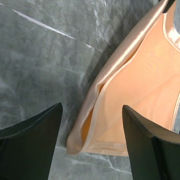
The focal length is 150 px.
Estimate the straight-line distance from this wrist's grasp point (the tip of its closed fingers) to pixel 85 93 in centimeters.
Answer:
3.9

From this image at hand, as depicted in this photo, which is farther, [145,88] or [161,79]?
[161,79]

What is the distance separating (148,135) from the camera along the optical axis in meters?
0.074

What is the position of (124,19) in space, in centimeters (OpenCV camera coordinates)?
(4.9, -10.1, 20.6)

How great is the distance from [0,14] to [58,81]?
0.077 metres

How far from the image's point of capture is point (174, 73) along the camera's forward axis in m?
0.289

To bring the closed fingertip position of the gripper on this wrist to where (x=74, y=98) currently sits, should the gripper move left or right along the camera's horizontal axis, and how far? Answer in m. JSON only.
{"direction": "left", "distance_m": 0.021}

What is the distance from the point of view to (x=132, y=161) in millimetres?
107

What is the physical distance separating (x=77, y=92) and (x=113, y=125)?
7.7 cm

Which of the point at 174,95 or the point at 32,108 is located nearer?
the point at 32,108

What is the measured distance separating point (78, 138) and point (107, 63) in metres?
0.095

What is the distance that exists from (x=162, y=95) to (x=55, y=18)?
23.4 cm

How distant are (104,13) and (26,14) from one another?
9.5 centimetres

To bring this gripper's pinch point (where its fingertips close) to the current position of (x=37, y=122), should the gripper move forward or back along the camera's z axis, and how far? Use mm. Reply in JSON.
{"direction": "back", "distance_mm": 52}

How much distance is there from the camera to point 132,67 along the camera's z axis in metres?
0.219

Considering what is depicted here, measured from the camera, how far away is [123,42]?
0.177 meters

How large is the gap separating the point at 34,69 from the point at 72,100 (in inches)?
2.14

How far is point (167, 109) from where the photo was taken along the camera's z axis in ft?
0.992

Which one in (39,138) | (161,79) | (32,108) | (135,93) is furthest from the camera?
(161,79)

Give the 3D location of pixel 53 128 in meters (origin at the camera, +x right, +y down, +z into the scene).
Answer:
(-0.031, 0.033, 0.124)

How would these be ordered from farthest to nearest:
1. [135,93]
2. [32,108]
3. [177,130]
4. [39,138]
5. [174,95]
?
[177,130]
[174,95]
[135,93]
[32,108]
[39,138]

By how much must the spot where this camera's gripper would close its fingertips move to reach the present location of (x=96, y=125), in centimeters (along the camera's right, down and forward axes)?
(0.6, 2.7, 3.9)

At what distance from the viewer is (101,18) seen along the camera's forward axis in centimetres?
18.6

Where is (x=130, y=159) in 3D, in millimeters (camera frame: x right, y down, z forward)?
(32, 55, 112)

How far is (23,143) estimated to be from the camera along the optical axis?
0.076m

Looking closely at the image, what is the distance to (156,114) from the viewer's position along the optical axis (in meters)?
0.280

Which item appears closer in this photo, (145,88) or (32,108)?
(32,108)
